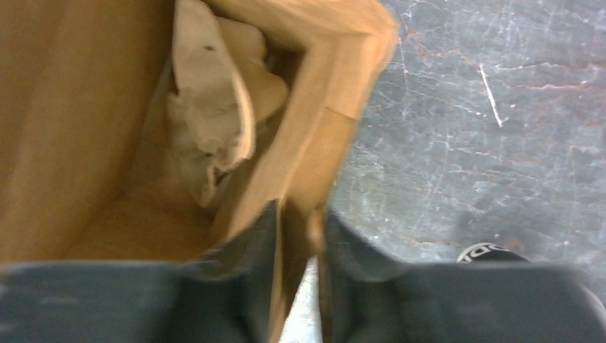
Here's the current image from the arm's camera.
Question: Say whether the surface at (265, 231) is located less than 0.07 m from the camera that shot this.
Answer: Nope.

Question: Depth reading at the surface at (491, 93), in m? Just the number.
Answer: 0.323

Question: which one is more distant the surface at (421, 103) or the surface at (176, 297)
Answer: surface at (421, 103)

